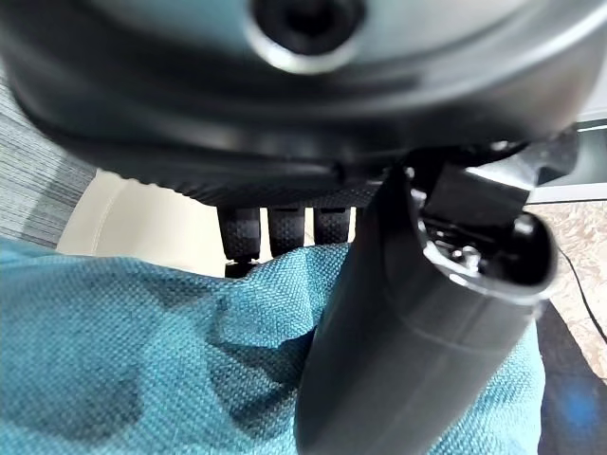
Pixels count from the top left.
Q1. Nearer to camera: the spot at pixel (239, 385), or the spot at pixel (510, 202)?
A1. The spot at pixel (510, 202), by the look of it.

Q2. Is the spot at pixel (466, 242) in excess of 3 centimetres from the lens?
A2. yes

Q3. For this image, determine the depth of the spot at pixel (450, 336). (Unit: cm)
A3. The spot at pixel (450, 336) sits about 6.4 centimetres away.

